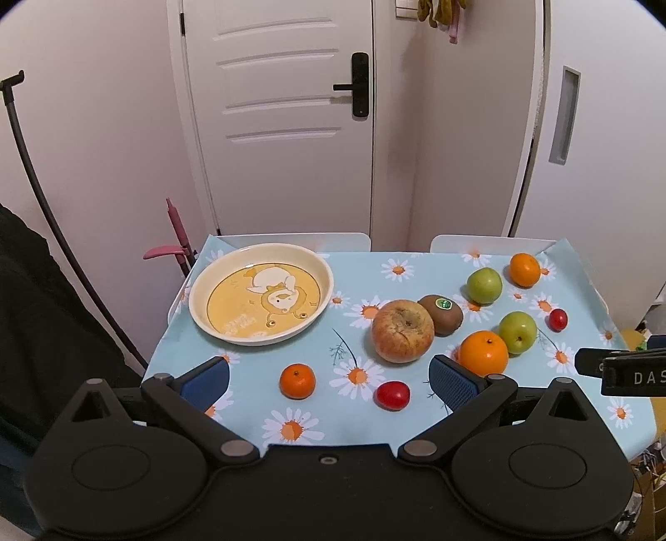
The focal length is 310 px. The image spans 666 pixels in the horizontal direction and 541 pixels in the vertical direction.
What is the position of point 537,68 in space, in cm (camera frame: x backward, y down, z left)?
(-33.5, -37.2, -35.2)

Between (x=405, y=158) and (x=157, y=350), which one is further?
(x=405, y=158)

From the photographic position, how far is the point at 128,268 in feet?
2.875

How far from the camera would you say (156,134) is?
0.947m

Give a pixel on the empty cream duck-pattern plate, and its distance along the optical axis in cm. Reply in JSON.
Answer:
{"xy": [200, 287], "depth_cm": 42.5}

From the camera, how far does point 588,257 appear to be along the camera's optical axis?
0.587m

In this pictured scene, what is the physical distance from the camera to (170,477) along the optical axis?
1.84 inches

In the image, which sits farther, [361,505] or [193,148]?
[193,148]

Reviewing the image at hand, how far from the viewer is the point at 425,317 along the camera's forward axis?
333 millimetres

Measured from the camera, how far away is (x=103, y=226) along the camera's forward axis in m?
0.731

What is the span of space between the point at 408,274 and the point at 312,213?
3.399 feet

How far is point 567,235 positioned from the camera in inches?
21.71

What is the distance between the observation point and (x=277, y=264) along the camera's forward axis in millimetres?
489

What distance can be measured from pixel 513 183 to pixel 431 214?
61.4 centimetres

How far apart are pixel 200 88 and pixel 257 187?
539 mm

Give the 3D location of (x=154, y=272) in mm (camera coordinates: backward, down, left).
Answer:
(-1036, -60, 659)

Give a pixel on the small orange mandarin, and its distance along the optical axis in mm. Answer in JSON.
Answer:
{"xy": [296, 381], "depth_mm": 310}

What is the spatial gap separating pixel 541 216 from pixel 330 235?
0.448m

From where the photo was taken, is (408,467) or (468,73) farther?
(468,73)
